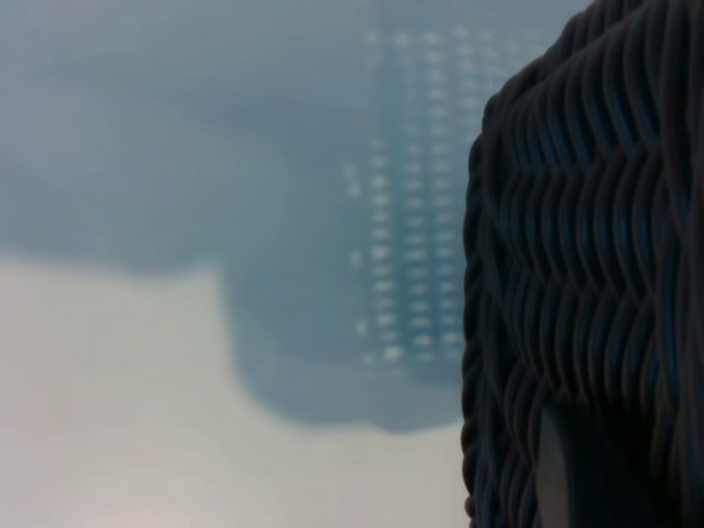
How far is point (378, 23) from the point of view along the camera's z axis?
5.31 inches

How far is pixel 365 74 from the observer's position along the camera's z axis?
13.5cm

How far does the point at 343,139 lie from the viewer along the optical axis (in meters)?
0.14

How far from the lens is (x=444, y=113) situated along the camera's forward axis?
14.4 cm

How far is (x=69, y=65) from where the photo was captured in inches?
4.84

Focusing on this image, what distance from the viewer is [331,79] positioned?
5.26 inches

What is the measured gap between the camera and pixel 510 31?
14.9 cm

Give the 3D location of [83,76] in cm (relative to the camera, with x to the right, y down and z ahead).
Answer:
(-5.9, -3.7, 12.4)

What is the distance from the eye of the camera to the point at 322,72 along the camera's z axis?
0.13 m

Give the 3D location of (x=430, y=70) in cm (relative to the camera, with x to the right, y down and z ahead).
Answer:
(1.8, -4.4, 14.1)

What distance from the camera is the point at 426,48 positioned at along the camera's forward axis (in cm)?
13.9

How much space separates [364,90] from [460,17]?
3.2 centimetres

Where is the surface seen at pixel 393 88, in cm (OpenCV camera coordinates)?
(0.8, -3.9, 13.8)
